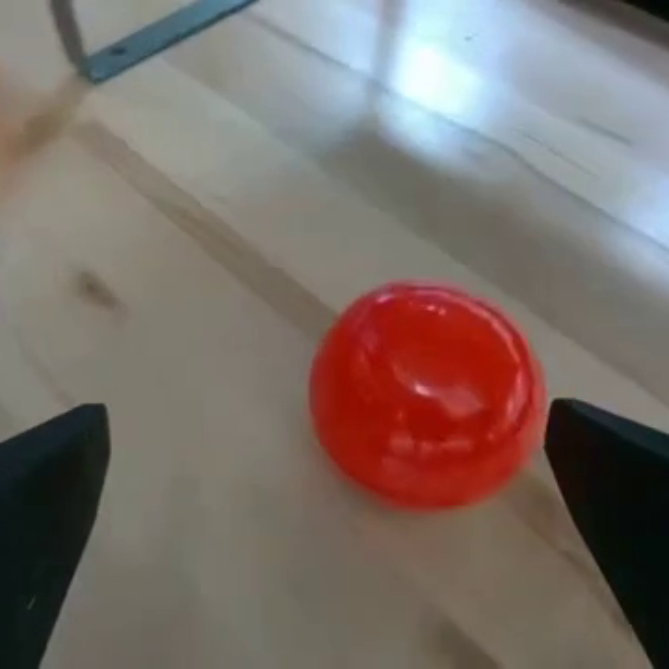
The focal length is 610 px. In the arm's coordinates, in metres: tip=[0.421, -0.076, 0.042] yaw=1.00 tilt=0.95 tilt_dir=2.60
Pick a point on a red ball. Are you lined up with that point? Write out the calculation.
Red ball: at (424, 394)
Spot straight below the gripper: (336, 520)
Offset right in the image ≈ 0.019 m
Offset up in the image ≈ 0.015 m
Image right, in the arm's axes = (cos(yaw), sin(yaw)) = (cos(1.00), sin(1.00)) = (0.540, 0.841)
Image up, in the arm's axes = (-sin(yaw), cos(yaw)) = (-0.841, 0.540)
Move = offset right × image right + offset up × image up = 0.019 × (0.540, 0.841) + 0.015 × (-0.841, 0.540) = (-0.002, 0.024) m
New position = tip + move = (0.421, -0.076) + (-0.002, 0.024) = (0.419, -0.052) m
Length of the move = √((-0.002)² + 0.024²) = 0.024 m
Lined up (within 0.02 m)? 0.024 ≥ 0.02, so no
